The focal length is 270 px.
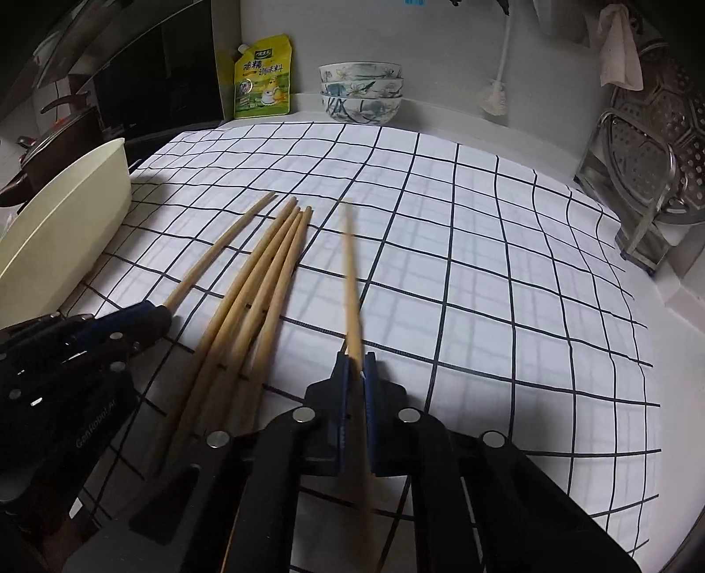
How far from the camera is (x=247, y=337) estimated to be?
0.133m

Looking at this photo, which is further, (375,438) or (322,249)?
(322,249)

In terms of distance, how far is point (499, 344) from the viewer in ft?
0.450

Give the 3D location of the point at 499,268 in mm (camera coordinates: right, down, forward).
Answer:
(104, -23, 173)

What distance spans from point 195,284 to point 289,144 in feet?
0.724

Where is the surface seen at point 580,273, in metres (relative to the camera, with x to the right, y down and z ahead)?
(0.197, -0.024, 0.175)

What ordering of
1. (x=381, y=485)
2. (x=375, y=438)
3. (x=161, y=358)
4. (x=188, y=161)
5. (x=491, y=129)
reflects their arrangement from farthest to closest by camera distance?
(x=491, y=129) → (x=188, y=161) → (x=161, y=358) → (x=381, y=485) → (x=375, y=438)

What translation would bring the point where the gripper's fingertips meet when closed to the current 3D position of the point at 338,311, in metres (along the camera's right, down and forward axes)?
(-0.010, -0.031, 0.019)

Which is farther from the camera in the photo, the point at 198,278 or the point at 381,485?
the point at 198,278

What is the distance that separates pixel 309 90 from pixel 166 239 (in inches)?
15.65

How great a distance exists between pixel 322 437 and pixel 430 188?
9.16 inches

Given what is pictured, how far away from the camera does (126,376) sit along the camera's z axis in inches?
2.90

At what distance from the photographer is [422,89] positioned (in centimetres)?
33.4

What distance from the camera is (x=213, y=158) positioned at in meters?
0.278

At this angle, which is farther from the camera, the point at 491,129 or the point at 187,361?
the point at 491,129

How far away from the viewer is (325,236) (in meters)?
0.186

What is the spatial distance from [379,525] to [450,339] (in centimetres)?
10.0

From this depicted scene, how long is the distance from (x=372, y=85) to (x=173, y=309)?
0.322 m

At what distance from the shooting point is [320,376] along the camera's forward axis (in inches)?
4.93

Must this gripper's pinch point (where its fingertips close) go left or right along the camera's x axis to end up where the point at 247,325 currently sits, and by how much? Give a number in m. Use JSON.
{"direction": "left", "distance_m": 0.058}

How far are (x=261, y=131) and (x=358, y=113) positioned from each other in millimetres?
136

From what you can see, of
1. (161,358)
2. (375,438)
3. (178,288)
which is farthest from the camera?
(178,288)

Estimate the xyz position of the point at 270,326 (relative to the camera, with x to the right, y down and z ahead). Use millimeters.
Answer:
(-44, 14, 137)

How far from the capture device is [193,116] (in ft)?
1.286

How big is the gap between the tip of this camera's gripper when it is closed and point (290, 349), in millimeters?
36

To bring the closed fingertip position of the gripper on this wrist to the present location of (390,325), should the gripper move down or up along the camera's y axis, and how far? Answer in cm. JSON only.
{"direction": "up", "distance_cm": 2.3}

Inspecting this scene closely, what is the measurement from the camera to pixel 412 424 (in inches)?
2.88
